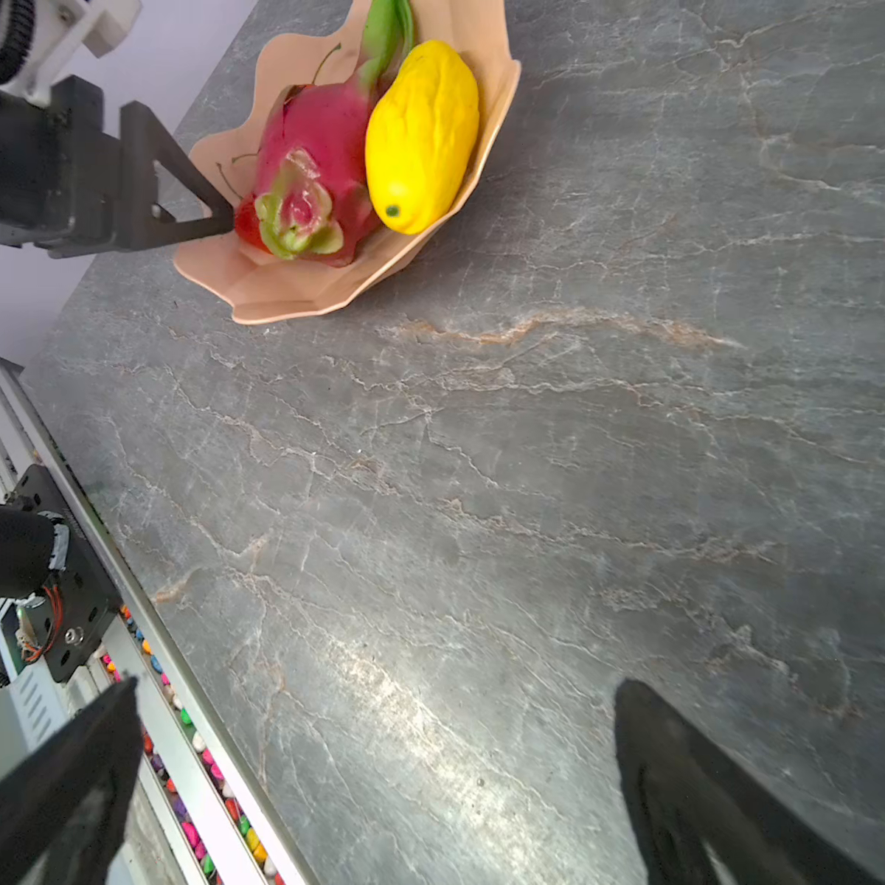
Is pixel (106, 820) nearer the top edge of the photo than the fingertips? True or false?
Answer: False.
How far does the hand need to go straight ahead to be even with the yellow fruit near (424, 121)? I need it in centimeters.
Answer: Roughly 23.9 centimeters.
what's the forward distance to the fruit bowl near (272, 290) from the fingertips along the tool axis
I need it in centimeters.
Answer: Around 28.6 centimeters to go.
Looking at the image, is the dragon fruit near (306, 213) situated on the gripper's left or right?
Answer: Left for the dragon fruit near (306, 213).
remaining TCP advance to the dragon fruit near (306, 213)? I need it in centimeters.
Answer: 24.2 centimeters or so.
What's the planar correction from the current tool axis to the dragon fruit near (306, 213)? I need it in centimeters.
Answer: In the tool frame, pointing the fingers straight at the dragon fruit near (306, 213) calls for a shift of 3.4 centimeters to the left and 6.2 centimeters up.
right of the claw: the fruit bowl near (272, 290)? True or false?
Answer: False
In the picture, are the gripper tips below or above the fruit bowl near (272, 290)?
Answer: The gripper tips appear below the fruit bowl near (272, 290) in the picture.
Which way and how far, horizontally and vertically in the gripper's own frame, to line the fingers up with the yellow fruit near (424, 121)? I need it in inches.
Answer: Move 1.2 inches to the right and 4.1 inches up.
